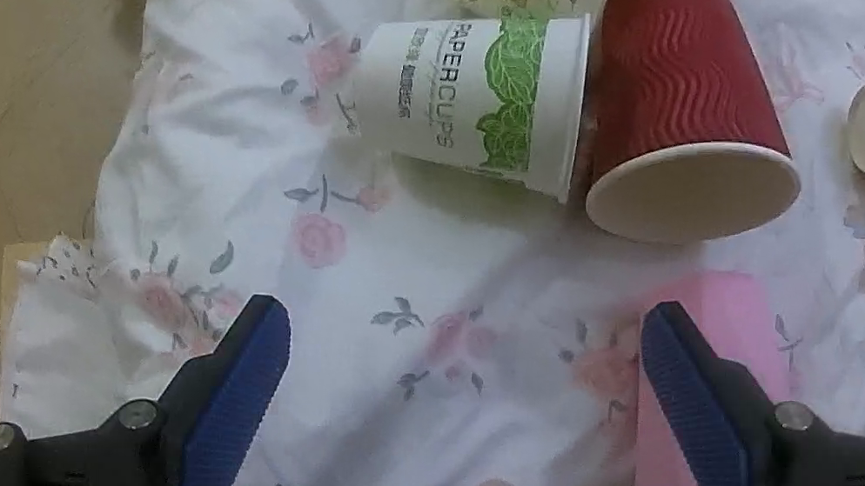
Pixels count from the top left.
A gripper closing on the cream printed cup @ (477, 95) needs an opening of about 0.054 meters.
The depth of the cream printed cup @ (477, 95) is 0.180 meters.
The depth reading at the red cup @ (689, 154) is 0.161 meters.
